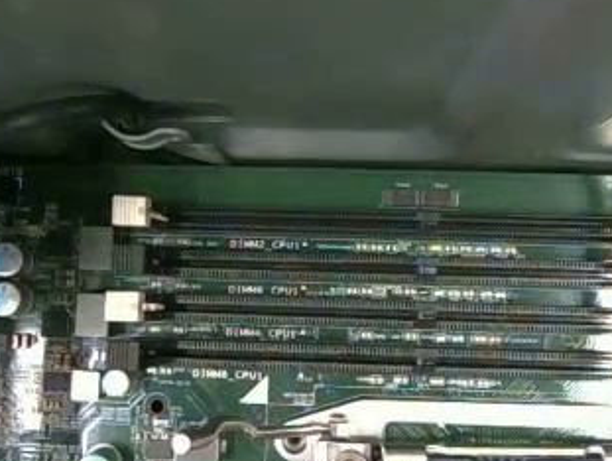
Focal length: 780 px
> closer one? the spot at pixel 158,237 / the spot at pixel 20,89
spot at pixel 20,89
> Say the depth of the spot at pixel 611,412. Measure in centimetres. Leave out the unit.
17.3
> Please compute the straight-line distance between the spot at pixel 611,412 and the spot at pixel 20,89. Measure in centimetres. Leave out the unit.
13.9
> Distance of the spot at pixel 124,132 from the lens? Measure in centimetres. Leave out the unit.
15.7
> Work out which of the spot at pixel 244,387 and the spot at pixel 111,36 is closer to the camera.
spot at pixel 111,36
